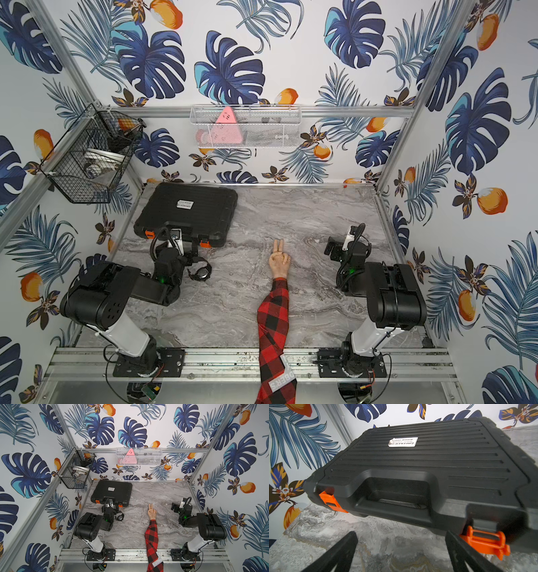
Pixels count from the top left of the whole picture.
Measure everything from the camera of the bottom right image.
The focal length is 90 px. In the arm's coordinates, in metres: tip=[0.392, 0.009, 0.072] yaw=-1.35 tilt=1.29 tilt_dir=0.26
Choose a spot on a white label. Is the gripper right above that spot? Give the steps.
White label: at (402, 441)
Spot straight below the gripper: (407, 553)
Gap right in the picture ≈ 0.007 m, after correcting for the viewing angle (in raw pixels, the point is left of the landing spot)
Gap up in the picture ≈ 0.177 m
Picture right, in the arm's axes = (cos(yaw), sin(yaw)) = (cos(-1.35), sin(-1.35)) = (0.219, -0.976)
Picture up, in the arm's axes = (-sin(yaw), cos(yaw)) = (0.976, 0.219)
Move = gap right · picture right + gap up · picture up = 0.007 · (0.219, -0.976) + 0.177 · (0.976, 0.219) = (0.174, 0.032) m
Target = tip + move = (0.392, 0.009) + (0.174, 0.032) = (0.566, 0.041) m
Distance to move = √(0.174² + 0.032²) = 0.177 m
Lined up (within 0.02 m)? 0.177 ≥ 0.02, so no
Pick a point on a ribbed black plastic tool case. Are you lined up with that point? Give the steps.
Ribbed black plastic tool case: at (414, 461)
Spot straight below the gripper: (407, 553)
Gap right in the picture ≈ 0.025 m
Gap up in the picture ≈ 0.099 m
Picture right, in the arm's axes = (cos(yaw), sin(yaw)) = (cos(-1.35), sin(-1.35)) = (0.219, -0.976)
Picture up, in the arm's axes = (-sin(yaw), cos(yaw)) = (0.976, 0.219)
Move = gap right · picture right + gap up · picture up = 0.025 · (0.219, -0.976) + 0.099 · (0.976, 0.219) = (0.102, -0.003) m
Target = tip + move = (0.392, 0.009) + (0.102, -0.003) = (0.494, 0.006) m
Distance to move = √(0.102² + (-0.003)²) = 0.102 m
Lined up (within 0.02 m)? 0.102 ≥ 0.02, so no
